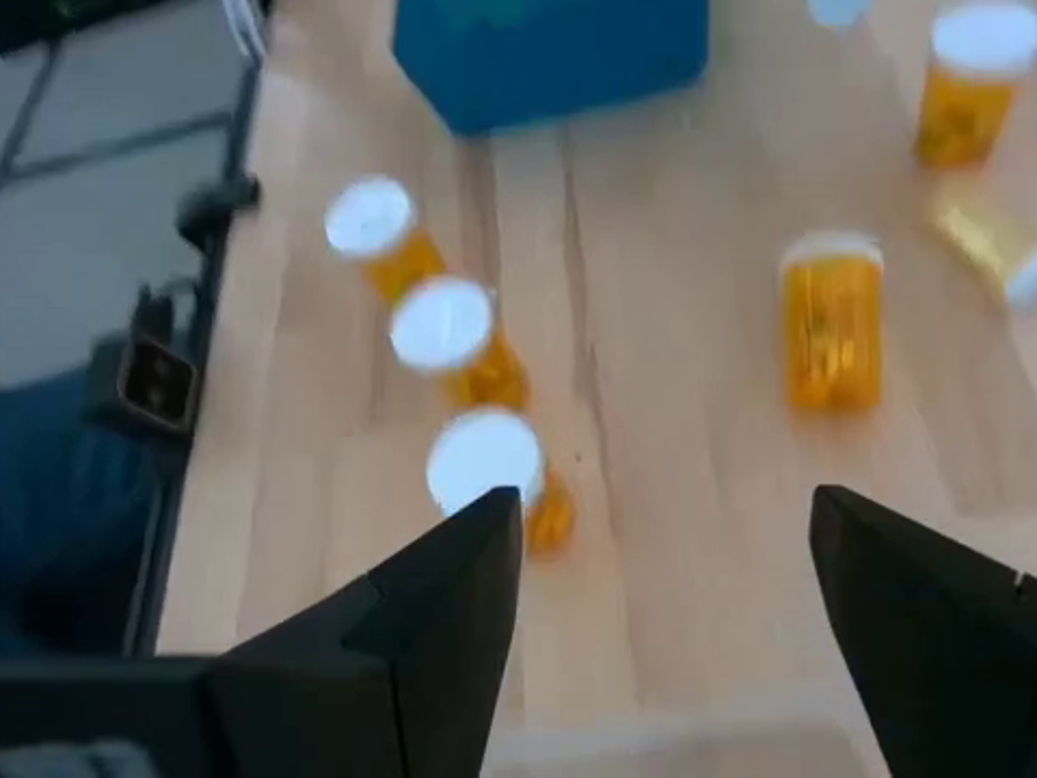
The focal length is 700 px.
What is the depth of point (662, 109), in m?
0.42
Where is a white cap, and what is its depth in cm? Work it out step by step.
Location: (487, 457)
Opposite edges: (425, 464), (542, 457)
Span in pixels = √((542 − 425)² + (464 − 457)²) = 117 px
Physical span ≈ 4.6 cm
Distance = focal length × physical span / span in pixels = 700 × 4.6 / 117 = 27.5 cm
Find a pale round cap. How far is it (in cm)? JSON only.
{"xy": [986, 33], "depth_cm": 30.2}
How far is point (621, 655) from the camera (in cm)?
28.6
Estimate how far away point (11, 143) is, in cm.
218.8
